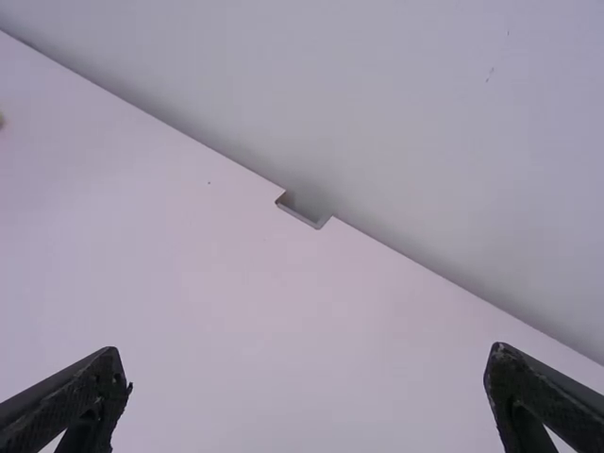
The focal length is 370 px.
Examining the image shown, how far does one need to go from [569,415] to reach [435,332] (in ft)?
1.016

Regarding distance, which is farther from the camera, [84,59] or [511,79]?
[84,59]

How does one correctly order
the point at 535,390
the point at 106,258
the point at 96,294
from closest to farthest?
1. the point at 535,390
2. the point at 96,294
3. the point at 106,258

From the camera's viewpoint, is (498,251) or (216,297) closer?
(216,297)

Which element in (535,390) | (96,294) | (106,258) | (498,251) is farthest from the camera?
(498,251)

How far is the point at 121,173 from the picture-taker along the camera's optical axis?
17.10 inches

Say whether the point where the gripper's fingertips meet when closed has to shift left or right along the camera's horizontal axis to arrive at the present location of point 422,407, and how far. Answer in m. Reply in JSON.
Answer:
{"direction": "right", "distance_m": 0.099}

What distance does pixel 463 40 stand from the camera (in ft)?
0.947

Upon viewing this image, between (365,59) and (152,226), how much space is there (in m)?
0.269

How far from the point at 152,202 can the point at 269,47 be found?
0.210 metres

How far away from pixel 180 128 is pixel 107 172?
0.143 metres

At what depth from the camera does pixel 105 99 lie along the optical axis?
0.529 meters

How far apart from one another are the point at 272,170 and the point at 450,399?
0.327 metres

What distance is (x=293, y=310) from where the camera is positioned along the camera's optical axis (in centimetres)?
34.8

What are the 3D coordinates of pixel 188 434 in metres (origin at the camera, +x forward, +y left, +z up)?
(0.266, 0.083, -0.148)

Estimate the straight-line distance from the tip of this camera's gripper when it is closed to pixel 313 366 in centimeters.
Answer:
23.5

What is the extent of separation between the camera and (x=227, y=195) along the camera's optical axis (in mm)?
437

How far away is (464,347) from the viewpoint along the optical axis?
351 millimetres

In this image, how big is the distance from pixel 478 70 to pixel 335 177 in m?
0.188

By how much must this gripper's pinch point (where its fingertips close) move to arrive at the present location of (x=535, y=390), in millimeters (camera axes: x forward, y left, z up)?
(-21, -46, 3)

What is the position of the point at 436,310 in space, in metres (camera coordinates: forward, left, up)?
(0.374, -0.135, -0.081)

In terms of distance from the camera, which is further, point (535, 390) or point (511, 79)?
point (511, 79)

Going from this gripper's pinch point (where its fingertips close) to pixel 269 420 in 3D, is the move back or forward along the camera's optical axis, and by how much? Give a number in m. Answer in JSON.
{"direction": "forward", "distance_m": 0.186}

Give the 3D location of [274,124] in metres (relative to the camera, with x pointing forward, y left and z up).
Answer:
(0.441, 0.035, 0.127)

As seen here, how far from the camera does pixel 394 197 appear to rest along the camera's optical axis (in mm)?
408

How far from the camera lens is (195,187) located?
1.436 ft

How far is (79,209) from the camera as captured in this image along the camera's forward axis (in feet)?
1.275
